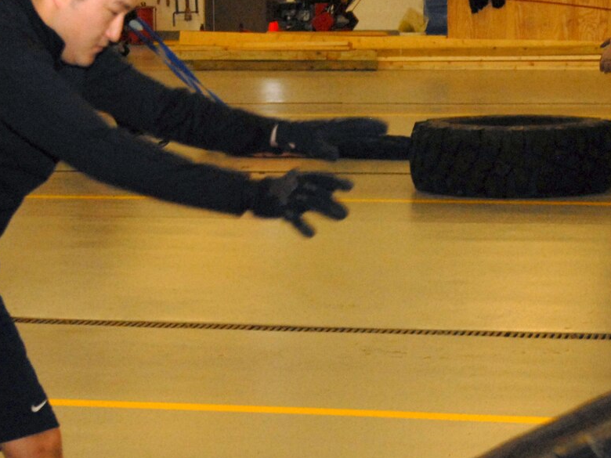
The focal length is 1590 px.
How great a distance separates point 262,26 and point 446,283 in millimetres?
15526

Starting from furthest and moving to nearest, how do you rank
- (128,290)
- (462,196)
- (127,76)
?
(462,196) → (128,290) → (127,76)

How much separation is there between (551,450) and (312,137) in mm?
788

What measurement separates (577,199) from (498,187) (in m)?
0.47

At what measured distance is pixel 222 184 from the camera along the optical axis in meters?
2.65

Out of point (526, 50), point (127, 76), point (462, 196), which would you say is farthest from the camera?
point (526, 50)

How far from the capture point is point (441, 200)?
9056 mm

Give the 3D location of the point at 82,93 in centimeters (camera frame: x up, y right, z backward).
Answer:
(26, -43, -307)

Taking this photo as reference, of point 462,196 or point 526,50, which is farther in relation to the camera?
point 526,50

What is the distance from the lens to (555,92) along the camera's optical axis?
47.6ft

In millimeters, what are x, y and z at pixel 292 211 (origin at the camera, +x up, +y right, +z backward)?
(29, -22, -2668)

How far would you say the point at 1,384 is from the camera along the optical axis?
118 inches

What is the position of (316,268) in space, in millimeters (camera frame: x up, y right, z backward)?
(-180, 51, -7263)

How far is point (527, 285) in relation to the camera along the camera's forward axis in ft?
22.4

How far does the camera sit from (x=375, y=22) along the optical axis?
2171cm

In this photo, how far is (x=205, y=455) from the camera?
15.0 ft

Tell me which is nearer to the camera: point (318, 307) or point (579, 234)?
point (318, 307)

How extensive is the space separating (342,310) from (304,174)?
375 centimetres

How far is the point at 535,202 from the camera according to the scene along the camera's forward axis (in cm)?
898

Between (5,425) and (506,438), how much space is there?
2072mm

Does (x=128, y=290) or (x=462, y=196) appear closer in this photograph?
(x=128, y=290)

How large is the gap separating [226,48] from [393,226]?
934cm

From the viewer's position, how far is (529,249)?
762 centimetres
